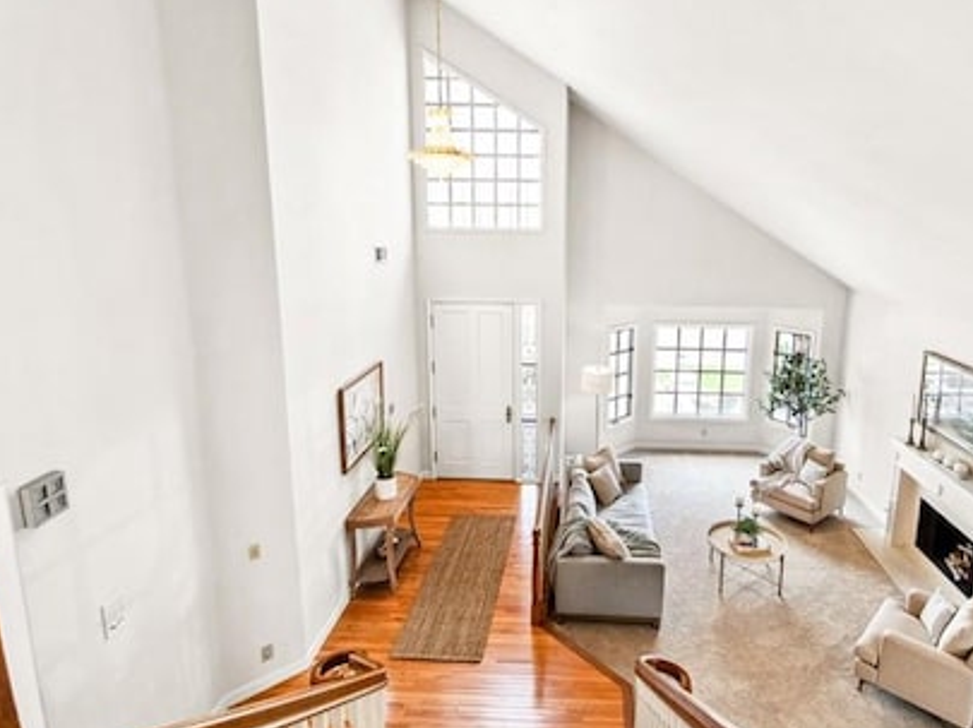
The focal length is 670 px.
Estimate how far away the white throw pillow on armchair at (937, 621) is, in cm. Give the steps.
Opposite edges: (949, 602), (928, 641)
Physical size ~ 32.3 cm
Apparent size = sqrt((949 - 928)**2 + (641 - 602)**2) = 44 px
Distance = focal length * physical size / apparent size = 670 * 32.3 / 44 = 491.8 cm
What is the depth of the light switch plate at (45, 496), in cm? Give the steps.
Opposite edges: (43, 473), (42, 525)
Physical size ~ 21.7 cm
Apparent size = sqrt((43 - 42)**2 + (525 - 473)**2) = 52 px
Distance = focal length * physical size / apparent size = 670 * 21.7 / 52 = 279.6 cm
